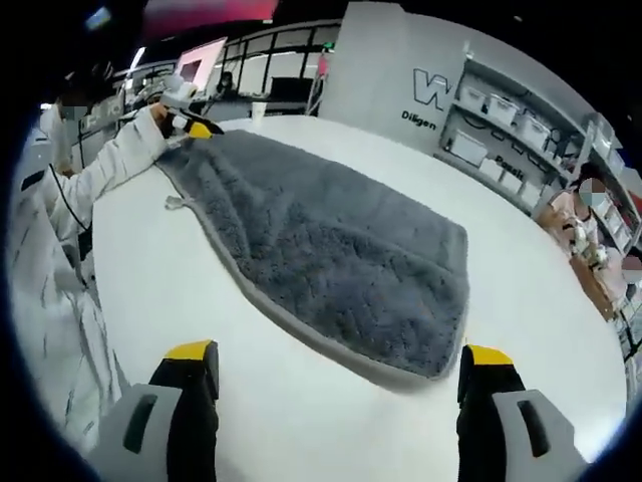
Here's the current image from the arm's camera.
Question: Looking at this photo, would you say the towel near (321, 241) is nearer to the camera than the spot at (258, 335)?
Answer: no

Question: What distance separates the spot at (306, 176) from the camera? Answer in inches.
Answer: Somewhere near 13.8 inches.

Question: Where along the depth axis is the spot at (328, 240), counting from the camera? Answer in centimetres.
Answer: Looks like 22.9 centimetres.

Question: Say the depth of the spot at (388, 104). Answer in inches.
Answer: It's about 86.7 inches away.

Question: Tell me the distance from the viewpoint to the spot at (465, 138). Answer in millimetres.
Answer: Around 1649 millimetres.

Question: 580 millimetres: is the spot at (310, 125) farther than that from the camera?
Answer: yes

